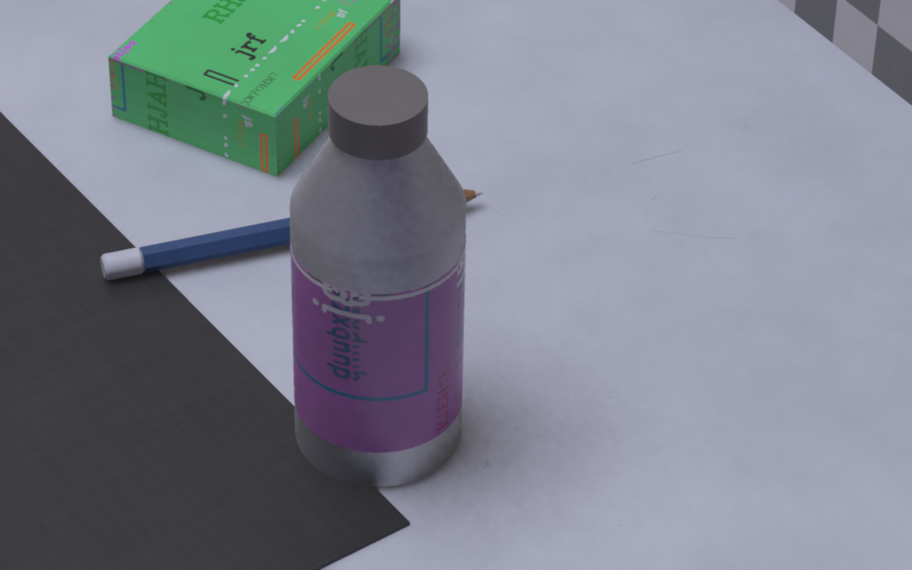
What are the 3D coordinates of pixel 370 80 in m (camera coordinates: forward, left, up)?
(0.946, 0.026, 0.061)

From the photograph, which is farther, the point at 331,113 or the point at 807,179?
the point at 807,179

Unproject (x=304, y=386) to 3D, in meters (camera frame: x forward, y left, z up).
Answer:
(0.997, 0.048, -0.032)

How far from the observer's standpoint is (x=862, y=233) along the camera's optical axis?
3.648 feet

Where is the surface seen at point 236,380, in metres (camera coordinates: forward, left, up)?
(1.046, 0.073, -0.032)

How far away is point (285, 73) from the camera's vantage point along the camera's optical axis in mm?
1131

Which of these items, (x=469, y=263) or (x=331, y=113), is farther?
(x=469, y=263)

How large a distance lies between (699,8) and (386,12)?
0.129 metres

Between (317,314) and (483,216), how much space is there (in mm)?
158

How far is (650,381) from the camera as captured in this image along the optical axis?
3.447 feet

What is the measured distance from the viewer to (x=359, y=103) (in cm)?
93.7

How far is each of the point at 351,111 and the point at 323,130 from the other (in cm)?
21.9

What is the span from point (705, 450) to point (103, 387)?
199 mm

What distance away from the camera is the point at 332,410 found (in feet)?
3.254

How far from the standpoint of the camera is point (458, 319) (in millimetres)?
985

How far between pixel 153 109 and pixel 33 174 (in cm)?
5.0

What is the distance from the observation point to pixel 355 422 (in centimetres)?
99.1

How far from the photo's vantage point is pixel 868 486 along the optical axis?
1.014 metres

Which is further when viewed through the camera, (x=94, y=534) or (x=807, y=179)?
(x=807, y=179)

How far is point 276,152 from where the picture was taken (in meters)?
1.123
